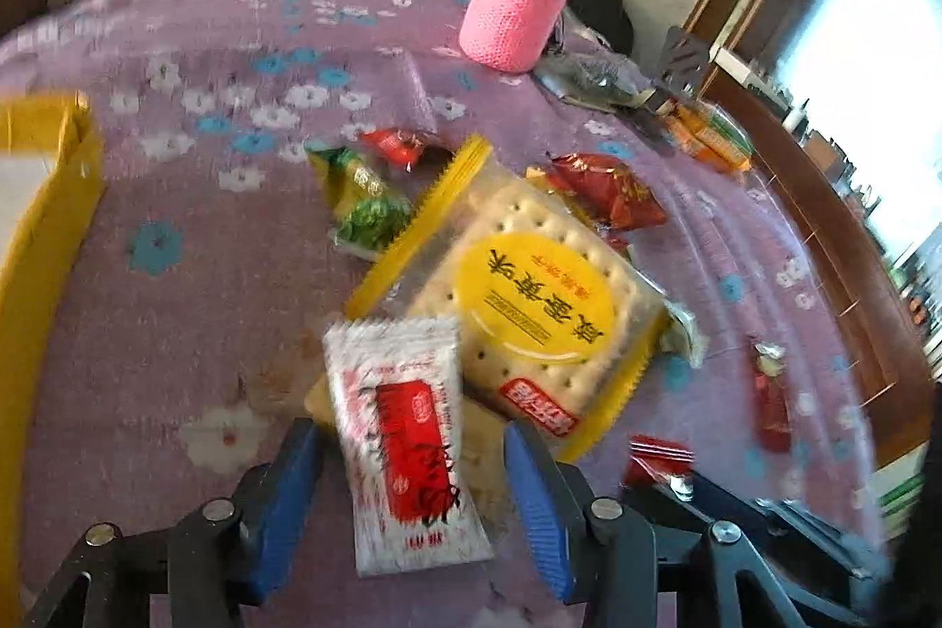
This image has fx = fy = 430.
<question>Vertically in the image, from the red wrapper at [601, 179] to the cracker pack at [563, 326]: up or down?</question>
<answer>Down.</answer>
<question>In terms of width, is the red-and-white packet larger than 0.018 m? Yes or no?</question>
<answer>Yes.</answer>
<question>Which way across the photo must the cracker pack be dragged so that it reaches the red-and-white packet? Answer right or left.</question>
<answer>Left.</answer>
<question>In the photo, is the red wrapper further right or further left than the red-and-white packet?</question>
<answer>Right.</answer>
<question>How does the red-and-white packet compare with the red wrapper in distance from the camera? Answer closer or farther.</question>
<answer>Closer.</answer>
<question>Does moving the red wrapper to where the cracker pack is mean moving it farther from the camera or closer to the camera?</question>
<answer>Closer.</answer>
